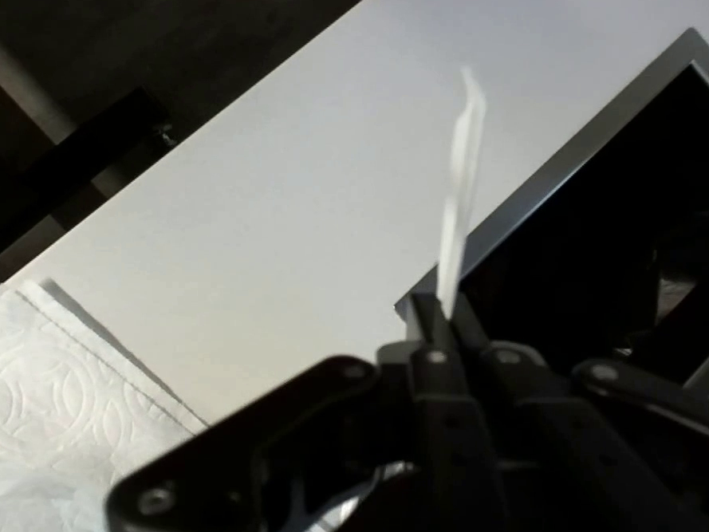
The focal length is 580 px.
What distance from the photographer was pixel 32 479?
0.988 feet

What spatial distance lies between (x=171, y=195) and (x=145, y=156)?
0.88m

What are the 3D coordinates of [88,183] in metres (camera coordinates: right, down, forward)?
(-0.518, -0.160, 1.120)

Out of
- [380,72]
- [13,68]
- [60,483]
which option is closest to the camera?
[60,483]

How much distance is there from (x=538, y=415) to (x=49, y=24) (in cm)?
131.7

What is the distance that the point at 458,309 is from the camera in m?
0.16

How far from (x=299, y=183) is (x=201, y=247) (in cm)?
6.9

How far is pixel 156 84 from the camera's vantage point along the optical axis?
3.851ft

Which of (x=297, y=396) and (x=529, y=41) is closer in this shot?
(x=297, y=396)

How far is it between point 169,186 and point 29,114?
97.4 cm

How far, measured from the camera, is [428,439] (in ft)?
0.30

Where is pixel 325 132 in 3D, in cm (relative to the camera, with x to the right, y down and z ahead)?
(-1.8, -8.1, 35.5)

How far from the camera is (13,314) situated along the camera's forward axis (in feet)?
1.00

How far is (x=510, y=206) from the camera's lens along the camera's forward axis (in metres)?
0.37

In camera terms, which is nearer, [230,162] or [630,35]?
[230,162]

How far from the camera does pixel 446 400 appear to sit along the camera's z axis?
10.4 cm

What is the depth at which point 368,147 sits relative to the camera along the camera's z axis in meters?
0.36

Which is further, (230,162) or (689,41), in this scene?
(689,41)

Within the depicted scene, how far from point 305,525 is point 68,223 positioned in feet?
3.75

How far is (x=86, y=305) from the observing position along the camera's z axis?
318 millimetres

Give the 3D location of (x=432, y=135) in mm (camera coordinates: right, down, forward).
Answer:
(49, -81, 369)

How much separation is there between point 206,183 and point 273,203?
40 millimetres

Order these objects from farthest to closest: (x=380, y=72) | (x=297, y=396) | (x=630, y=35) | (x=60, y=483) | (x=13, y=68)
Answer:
(x=13, y=68)
(x=630, y=35)
(x=380, y=72)
(x=60, y=483)
(x=297, y=396)
